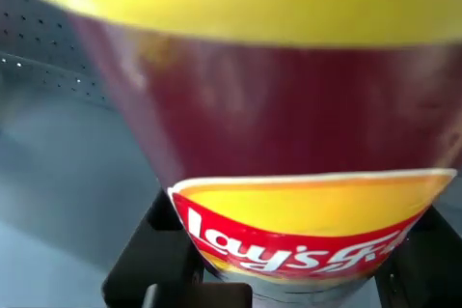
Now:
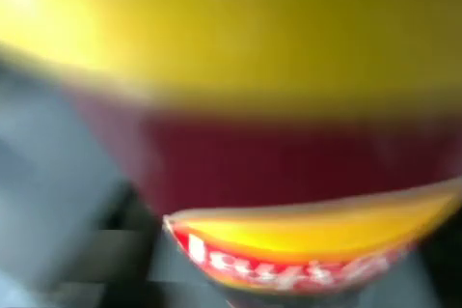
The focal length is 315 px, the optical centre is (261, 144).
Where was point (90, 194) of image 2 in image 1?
[90, 184]
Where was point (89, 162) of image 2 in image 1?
[88, 161]
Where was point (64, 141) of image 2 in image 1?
[68, 145]
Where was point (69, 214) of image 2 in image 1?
[75, 199]
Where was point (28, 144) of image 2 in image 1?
[39, 148]
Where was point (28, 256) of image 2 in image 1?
[46, 229]
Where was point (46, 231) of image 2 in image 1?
[58, 211]
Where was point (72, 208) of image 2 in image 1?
[77, 194]
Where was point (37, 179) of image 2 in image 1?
[48, 174]
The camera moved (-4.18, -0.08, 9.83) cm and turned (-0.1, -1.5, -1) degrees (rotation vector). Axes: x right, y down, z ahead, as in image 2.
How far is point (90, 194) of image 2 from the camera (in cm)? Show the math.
Match in image 1: (90, 184)
Lens distortion: small
Corrected for the turn = (90, 184) rotated by (0.1, 1.5, 1) degrees = (100, 180)
Disparity in y = 180 − 194 = -14 px
Pixels from centre = 180 − 144 = 36 px
Depth = (focal length × move down − pixels from centre × move ahead) / disparity = (315 × (-0.08) − 36 × 9.83) / (-14) = (-25.2 − 353.88) / (-14) = -379.08 / (-14) = 27.1 cm
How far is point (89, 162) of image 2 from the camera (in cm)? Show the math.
Match in image 1: (88, 161)
Lens distortion: small
Corrected for the turn = (88, 161) rotated by (0.1, 1.5, 1) degrees = (98, 157)
Disparity in x = 98 − 89 = 9 px, too small to triangulate
Depth by eye ≈ 29.6 cm
